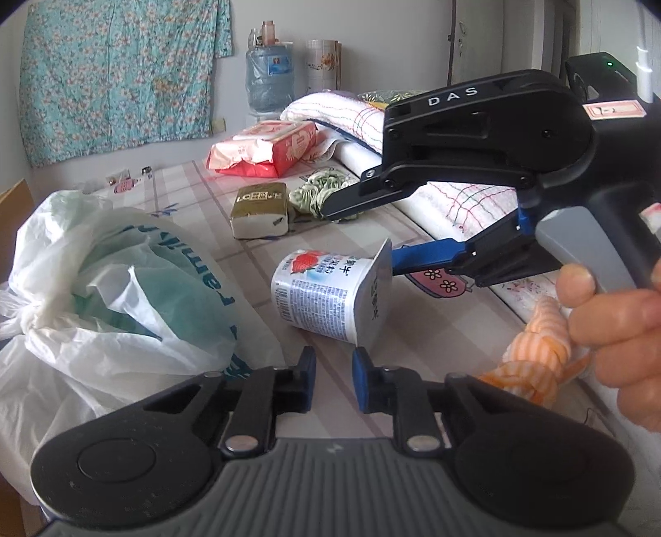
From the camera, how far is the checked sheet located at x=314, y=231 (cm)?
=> 29.4 cm
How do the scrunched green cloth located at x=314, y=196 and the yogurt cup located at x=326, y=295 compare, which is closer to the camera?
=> the yogurt cup
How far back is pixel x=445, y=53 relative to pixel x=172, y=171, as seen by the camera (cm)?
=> 120.3 cm
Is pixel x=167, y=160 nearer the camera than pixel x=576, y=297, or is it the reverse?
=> pixel x=576, y=297
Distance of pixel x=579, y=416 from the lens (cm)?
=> 13.9 cm
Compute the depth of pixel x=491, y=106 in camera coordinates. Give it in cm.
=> 9.0 cm
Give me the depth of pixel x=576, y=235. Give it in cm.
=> 9.9 cm
